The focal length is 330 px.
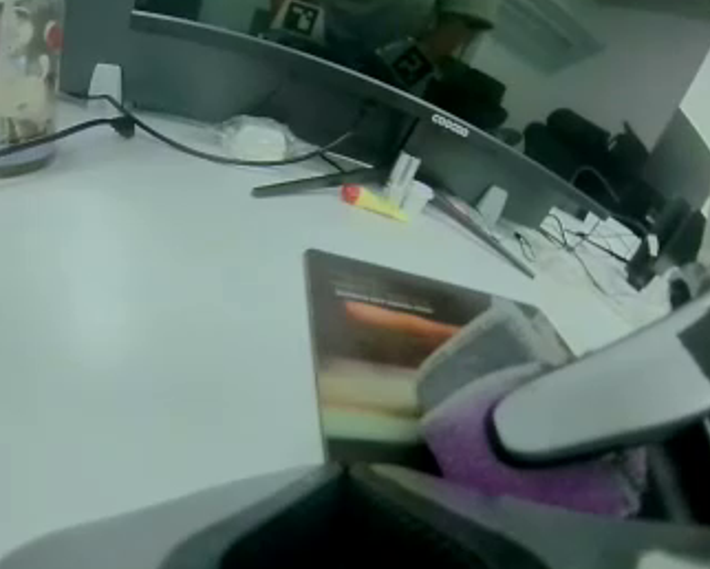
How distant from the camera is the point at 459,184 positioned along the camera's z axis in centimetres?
48.4

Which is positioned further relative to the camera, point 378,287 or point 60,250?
point 378,287

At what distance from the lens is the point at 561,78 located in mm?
299

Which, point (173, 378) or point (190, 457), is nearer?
point (190, 457)

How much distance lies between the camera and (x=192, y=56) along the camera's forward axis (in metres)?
0.317

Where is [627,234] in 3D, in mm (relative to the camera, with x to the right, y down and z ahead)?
(802, -153, 835)

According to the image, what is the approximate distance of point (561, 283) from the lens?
1.380ft

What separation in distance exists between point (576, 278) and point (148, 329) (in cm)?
56.1

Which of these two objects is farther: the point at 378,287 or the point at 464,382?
the point at 378,287

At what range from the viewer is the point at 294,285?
195 mm

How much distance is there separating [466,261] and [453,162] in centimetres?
19.3

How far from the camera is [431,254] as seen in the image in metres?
0.313

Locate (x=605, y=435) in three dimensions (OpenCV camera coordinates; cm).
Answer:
(7.0, 4.1, 7.6)

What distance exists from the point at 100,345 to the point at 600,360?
178 mm

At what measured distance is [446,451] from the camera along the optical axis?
0.367ft

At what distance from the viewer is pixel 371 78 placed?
28.0cm

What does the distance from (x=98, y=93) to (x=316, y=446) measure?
0.455 metres
